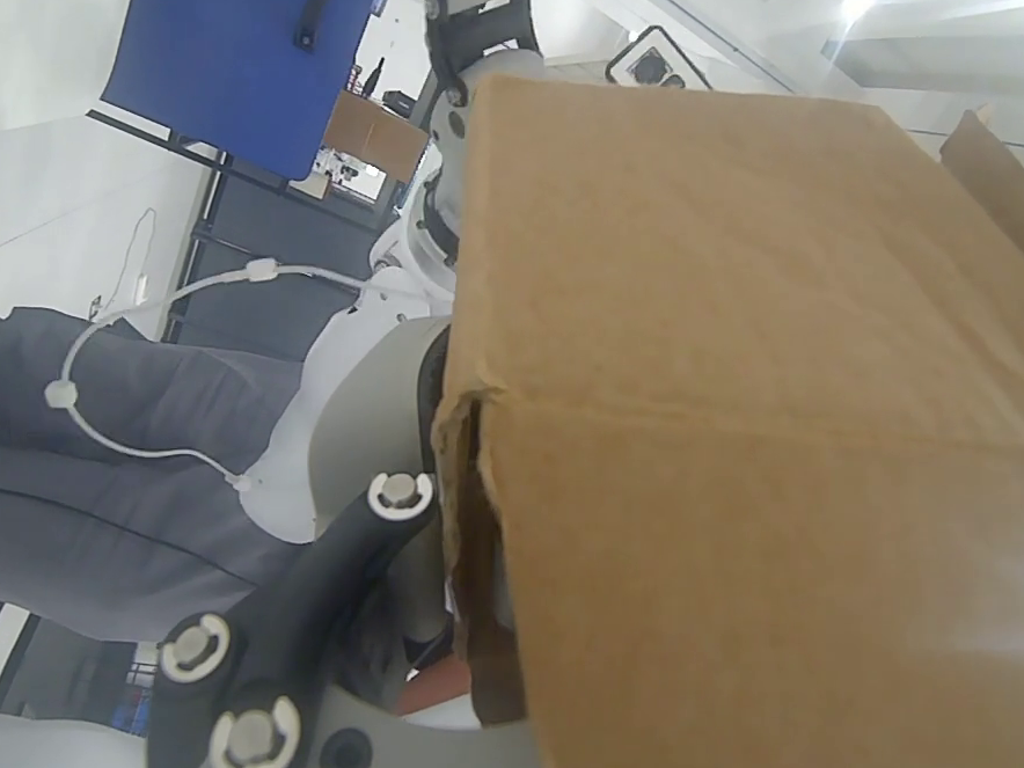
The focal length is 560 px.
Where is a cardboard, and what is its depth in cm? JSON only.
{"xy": [360, 130], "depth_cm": 82.9}
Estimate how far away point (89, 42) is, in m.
0.419
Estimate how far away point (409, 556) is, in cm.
8.4
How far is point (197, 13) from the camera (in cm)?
50.9
